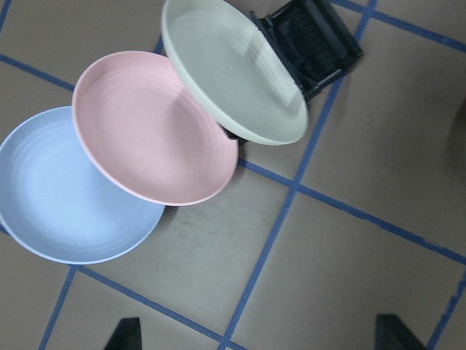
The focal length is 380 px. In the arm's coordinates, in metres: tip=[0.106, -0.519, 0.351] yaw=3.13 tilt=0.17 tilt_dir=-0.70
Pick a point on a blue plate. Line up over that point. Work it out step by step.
Blue plate: at (56, 205)
Spot straight below the gripper: (271, 227)
Offset right in the image ≈ -0.270 m
Offset up in the image ≈ 0.036 m
Image right, in the arm's axes = (cos(yaw), sin(yaw)) = (cos(3.13), sin(3.13)) = (-1.000, 0.012)
Image up, in the arm's axes = (-sin(yaw), cos(yaw)) = (-0.012, -1.000)
Move = offset right × image right + offset up × image up = -0.270 × (-1.000, 0.012) + 0.036 × (-0.012, -1.000) = (0.270, -0.039) m
Goal = tip + move = (0.106, -0.519) + (0.270, -0.039) = (0.376, -0.558) m
Length of the move = √(0.270² + (-0.039)²) = 0.273 m
Lined up before the move (within 0.02 m)? 0.273 ≥ 0.02, so no
